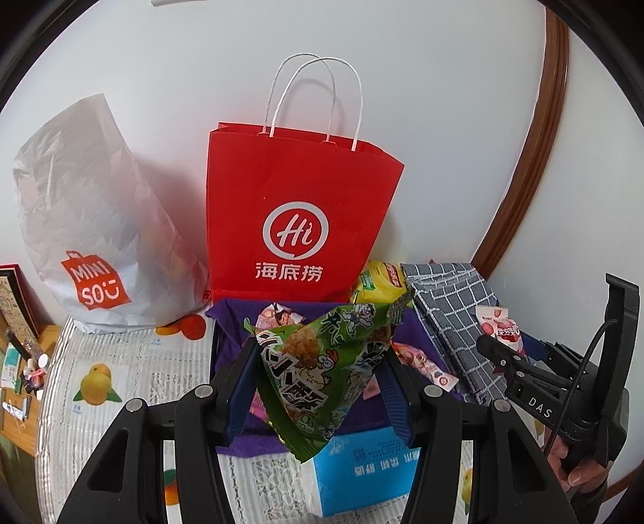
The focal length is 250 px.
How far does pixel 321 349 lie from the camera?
9.5 cm

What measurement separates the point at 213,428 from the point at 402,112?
451 millimetres

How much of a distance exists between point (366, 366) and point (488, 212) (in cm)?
64.7

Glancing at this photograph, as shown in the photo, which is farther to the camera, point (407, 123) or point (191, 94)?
point (407, 123)

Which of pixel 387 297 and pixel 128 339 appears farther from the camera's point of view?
pixel 387 297

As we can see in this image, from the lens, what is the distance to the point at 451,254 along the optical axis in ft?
1.940

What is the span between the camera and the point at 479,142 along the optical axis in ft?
1.261

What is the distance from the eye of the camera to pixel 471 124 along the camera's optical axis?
354 millimetres

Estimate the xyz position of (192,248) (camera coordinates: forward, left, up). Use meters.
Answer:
(0.389, 0.217, 0.054)

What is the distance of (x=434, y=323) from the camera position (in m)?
0.386

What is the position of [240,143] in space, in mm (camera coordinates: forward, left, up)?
(217, 79, 139)

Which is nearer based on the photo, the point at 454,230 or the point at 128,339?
the point at 128,339

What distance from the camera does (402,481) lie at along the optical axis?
0.176 metres

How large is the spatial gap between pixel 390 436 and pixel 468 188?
1.708ft

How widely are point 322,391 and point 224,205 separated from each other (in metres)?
0.236

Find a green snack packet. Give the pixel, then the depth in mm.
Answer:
[322, 362], 95 mm

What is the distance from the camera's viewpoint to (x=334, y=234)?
32.0 cm

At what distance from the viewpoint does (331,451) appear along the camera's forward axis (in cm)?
19.5
